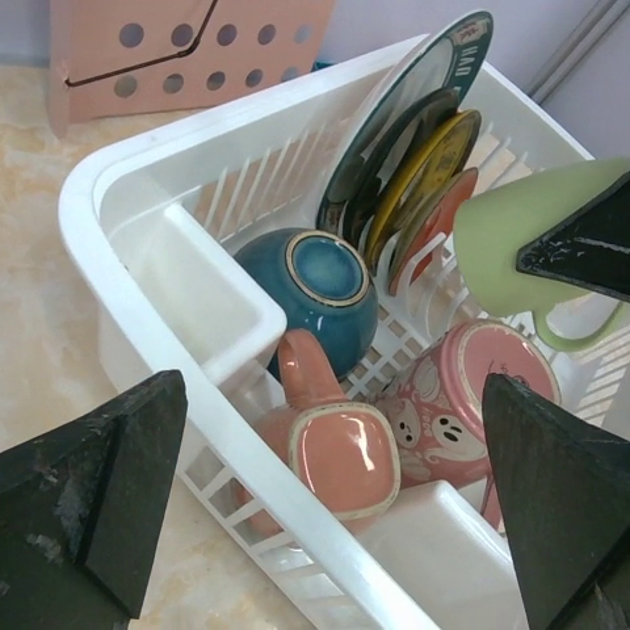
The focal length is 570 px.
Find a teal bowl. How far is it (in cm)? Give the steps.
Location: (315, 289)
Opposite edges: (275, 230), (367, 349)
Apparent size = sqrt((367 - 275)^2 + (349 - 230)^2) = 150 px
Physical size: about 10.3 cm
Distance = focal length * physical size / apparent size = 570 * 10.3 / 150 = 39.1 cm
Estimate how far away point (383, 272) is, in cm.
47.4
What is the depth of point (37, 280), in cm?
37.1
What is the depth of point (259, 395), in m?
0.357
